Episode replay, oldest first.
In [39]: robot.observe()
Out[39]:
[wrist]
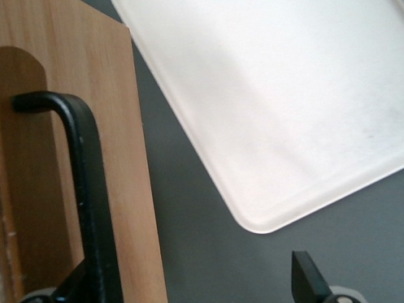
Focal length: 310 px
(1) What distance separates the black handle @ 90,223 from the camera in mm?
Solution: Around 119 millimetres.
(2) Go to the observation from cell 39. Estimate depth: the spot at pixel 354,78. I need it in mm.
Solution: 335 millimetres, roughly.
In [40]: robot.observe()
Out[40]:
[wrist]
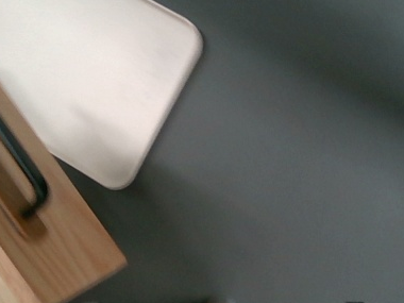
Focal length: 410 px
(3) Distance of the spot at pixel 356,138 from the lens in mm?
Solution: I'd say 546 millimetres.
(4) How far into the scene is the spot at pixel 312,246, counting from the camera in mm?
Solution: 565 millimetres or so.
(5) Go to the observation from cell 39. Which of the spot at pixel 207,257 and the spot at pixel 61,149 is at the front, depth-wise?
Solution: It's the spot at pixel 61,149.
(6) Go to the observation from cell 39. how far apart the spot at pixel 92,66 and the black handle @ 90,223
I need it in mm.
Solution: Roughly 107 millimetres in a straight line.
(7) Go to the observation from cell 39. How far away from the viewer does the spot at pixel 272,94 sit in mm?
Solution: About 366 millimetres from the camera.
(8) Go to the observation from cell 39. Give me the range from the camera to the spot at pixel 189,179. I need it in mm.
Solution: It's about 415 millimetres away.
